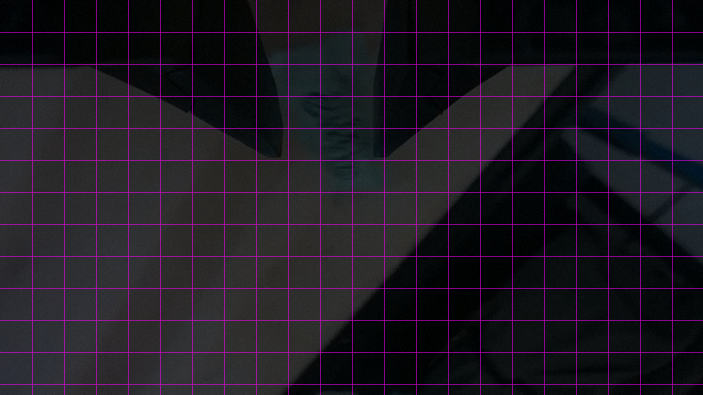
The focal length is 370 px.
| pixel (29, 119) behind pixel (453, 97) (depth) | 0.04 m. |
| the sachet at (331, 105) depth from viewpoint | 0.12 m. |
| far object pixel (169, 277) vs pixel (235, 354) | Pixel (235, 354). |
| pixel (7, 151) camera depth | 0.11 m. |
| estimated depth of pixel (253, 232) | 0.15 m. |
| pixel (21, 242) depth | 0.13 m. |
